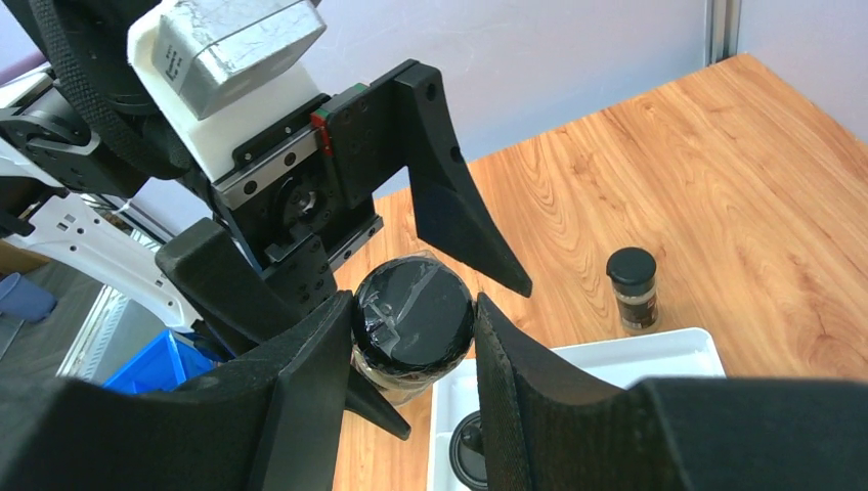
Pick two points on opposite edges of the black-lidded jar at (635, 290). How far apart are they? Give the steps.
Real size ≈ 3.5 cm
Opposite edges: (614, 292), (655, 290)
Apparent size = √((655 − 614)² + (292 − 290)²) = 41 px
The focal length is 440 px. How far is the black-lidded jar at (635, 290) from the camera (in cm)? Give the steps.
Depth = focal length × real size ÷ apparent size = 440 × 3.5 ÷ 41 = 37.6 cm
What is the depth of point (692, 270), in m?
0.472
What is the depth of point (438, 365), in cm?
13.6
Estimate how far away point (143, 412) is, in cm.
4.4
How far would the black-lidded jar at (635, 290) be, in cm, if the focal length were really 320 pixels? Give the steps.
Depth = focal length × real size ÷ apparent size = 320 × 3.5 ÷ 41 = 27.3 cm
